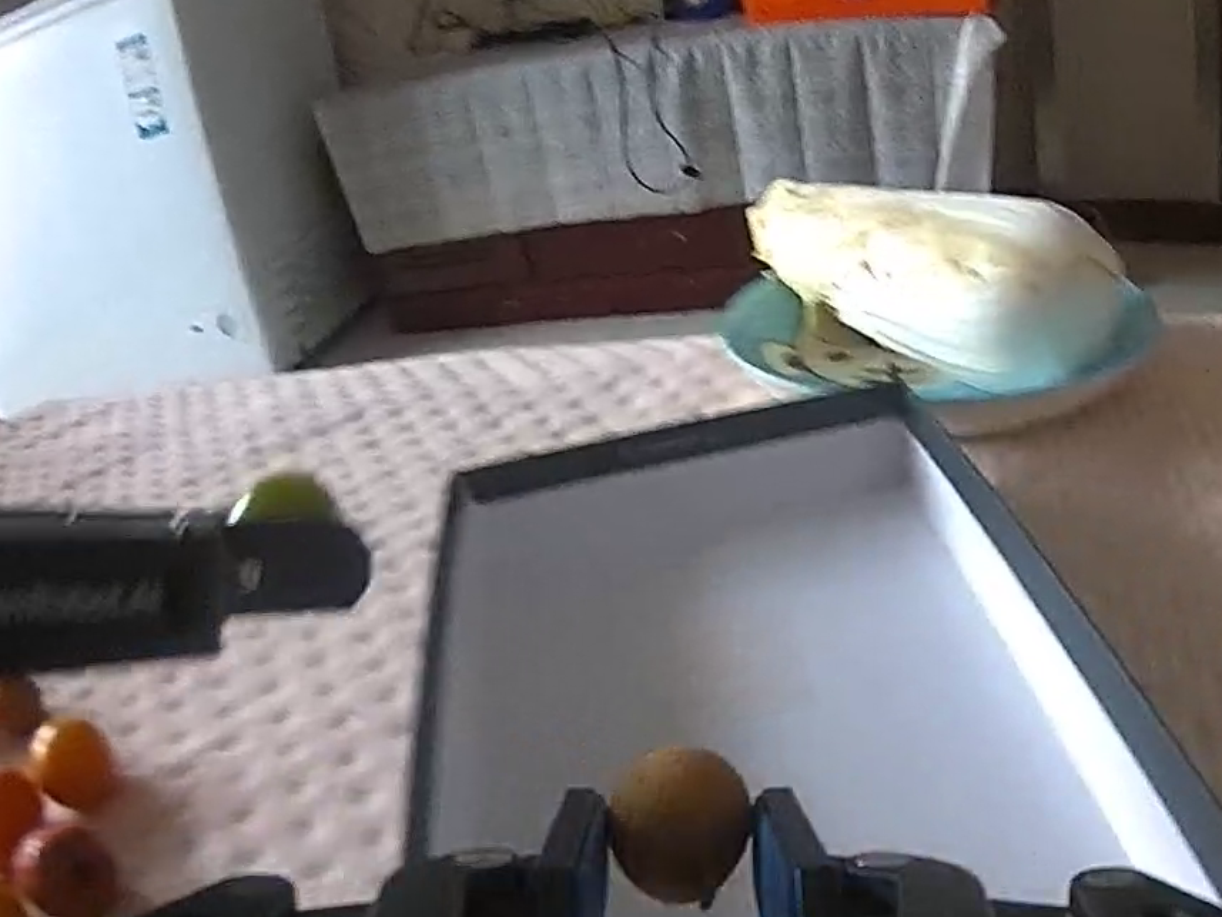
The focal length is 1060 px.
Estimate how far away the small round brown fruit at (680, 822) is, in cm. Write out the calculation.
Real span ≈ 2.1 cm
Opposite edges: (680, 748), (680, 903)
Span in pixels = 903 − 748 = 155 px
Distance from the camera = focal length × real span ÷ span in pixels = 1060 × 2.1 ÷ 155 = 14.4 cm
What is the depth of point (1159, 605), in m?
0.32
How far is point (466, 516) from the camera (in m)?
0.38
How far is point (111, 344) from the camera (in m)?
1.89
